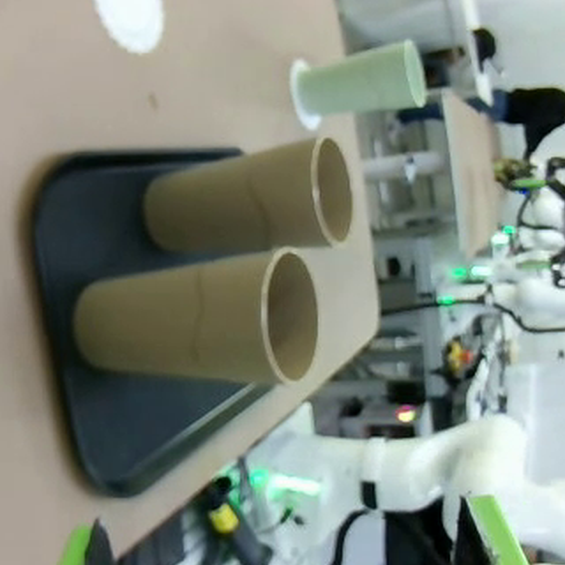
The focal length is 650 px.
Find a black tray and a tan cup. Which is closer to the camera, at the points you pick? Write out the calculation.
Black tray: pixel (136, 424), depth ~ 50.6 cm
Tan cup: pixel (230, 318), depth ~ 37.2 cm
Compare the depths: 37.2 < 50.6
Closer: tan cup
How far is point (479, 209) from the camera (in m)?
2.391
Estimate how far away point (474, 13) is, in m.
3.213
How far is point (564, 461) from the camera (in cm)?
211.3
